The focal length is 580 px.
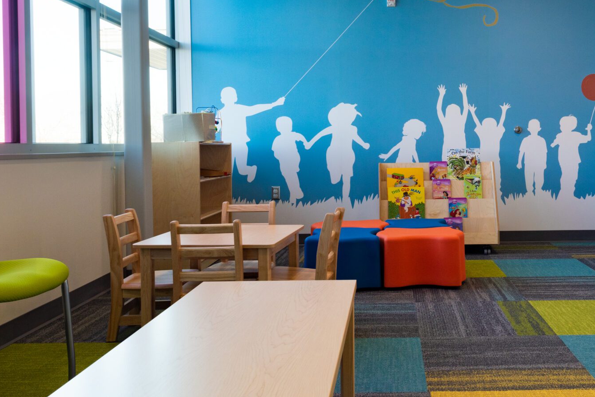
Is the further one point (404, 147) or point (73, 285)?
point (404, 147)

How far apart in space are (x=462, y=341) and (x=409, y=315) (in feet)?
1.86

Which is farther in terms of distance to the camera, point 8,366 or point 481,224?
point 481,224

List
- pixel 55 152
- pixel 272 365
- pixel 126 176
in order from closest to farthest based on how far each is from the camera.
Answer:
pixel 272 365, pixel 55 152, pixel 126 176

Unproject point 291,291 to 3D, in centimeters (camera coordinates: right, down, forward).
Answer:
(-1, 31, 208)

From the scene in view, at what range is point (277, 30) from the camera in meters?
5.97

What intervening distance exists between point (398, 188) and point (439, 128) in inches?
33.2

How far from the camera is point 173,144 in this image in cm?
487

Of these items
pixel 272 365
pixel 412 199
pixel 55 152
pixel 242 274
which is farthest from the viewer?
pixel 412 199

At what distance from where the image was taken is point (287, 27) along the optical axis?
5949 mm

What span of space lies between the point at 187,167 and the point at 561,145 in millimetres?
3635

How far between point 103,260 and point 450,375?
282 centimetres

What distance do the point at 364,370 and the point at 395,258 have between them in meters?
1.55

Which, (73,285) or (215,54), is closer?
(73,285)

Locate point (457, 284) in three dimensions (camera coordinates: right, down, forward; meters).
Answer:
(1.15, 0.62, 4.12)

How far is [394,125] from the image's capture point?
5.86m

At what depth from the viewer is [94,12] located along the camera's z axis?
432cm

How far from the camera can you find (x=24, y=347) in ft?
11.1

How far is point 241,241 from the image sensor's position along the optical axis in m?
2.89

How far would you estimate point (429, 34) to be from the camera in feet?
18.8

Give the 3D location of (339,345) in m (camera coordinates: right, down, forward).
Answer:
(0.11, 0.37, 1.52)

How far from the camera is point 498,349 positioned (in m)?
2.87

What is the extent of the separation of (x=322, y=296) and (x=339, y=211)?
3.16ft
